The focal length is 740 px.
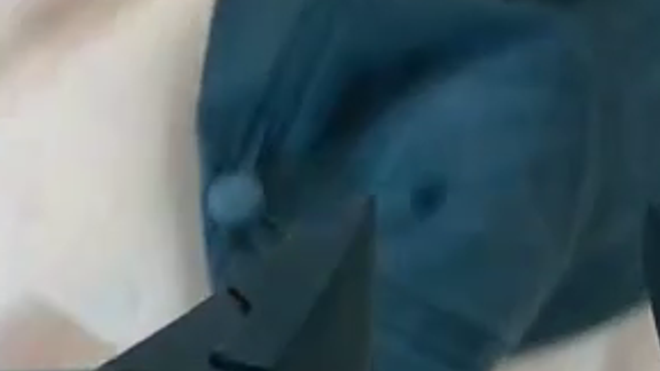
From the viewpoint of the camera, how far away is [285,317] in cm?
7.2

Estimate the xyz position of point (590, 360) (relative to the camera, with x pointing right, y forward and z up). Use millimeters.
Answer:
(100, 282, -68)

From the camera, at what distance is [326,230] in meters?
0.095

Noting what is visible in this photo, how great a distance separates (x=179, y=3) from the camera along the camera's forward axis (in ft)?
0.955

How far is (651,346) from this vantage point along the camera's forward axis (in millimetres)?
293

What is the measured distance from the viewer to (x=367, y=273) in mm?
95

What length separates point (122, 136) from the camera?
26.1 centimetres

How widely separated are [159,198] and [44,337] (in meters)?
0.053

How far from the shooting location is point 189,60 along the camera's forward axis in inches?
11.10

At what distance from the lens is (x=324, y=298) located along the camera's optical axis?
0.077 meters

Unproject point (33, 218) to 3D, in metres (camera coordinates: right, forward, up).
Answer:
(-0.087, 0.241, -0.009)

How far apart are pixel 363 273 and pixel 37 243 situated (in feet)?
0.557

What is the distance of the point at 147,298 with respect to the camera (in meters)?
0.242

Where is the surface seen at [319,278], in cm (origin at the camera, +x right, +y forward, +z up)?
(-0.1, 8.0, -1.0)
